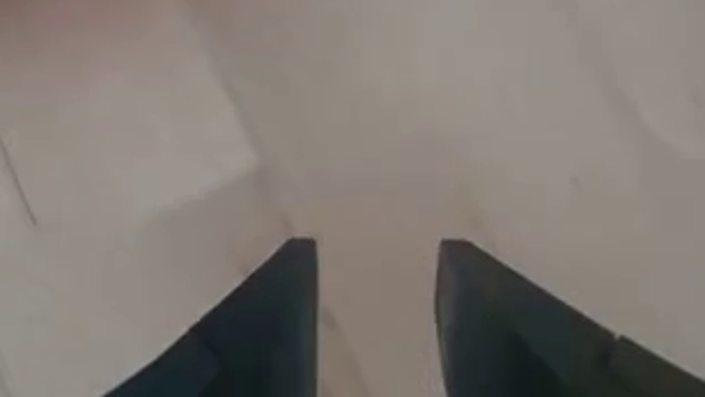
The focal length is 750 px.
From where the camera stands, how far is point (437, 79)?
198 millimetres

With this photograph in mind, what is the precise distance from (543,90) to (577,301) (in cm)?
5.5

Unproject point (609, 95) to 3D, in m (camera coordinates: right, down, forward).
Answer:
(0.065, -0.027, 0.194)

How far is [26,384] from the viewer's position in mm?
209

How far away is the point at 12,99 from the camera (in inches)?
8.26

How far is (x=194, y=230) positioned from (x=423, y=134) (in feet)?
0.22

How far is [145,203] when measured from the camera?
0.21m

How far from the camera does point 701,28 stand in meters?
0.19

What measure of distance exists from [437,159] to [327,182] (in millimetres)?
30

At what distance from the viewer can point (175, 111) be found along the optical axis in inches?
8.07

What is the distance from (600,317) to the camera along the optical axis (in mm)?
194

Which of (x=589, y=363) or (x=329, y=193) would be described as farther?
(x=329, y=193)

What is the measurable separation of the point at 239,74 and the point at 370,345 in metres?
0.08

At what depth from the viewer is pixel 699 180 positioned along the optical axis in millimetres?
191

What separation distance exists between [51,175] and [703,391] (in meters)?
0.18

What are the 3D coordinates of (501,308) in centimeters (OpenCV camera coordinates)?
(1.7, 1.3, 8.7)

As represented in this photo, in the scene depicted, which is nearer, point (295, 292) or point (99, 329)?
point (295, 292)

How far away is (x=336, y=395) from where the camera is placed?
0.657 ft

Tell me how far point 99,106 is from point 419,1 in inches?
3.70

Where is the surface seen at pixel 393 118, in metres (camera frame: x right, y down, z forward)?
(0.011, -0.022, 0.199)

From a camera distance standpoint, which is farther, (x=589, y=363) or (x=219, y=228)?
(x=219, y=228)
